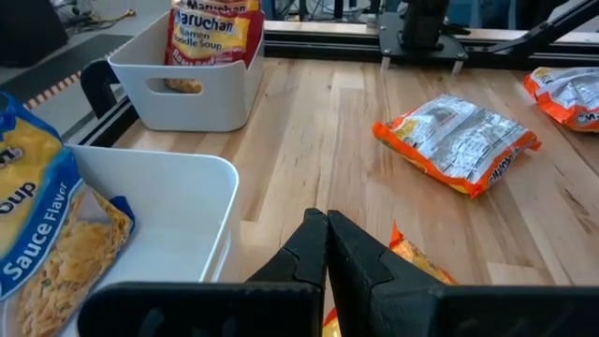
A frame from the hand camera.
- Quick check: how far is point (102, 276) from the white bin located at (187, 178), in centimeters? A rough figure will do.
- 10 centimeters.
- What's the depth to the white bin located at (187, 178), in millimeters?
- 205 millimeters.
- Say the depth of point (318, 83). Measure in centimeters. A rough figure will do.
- 44 centimeters.
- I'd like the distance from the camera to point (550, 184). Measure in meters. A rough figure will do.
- 0.28 meters.
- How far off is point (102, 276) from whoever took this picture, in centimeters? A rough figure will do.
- 21 centimeters.
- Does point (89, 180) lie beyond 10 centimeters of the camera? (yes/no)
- Yes.
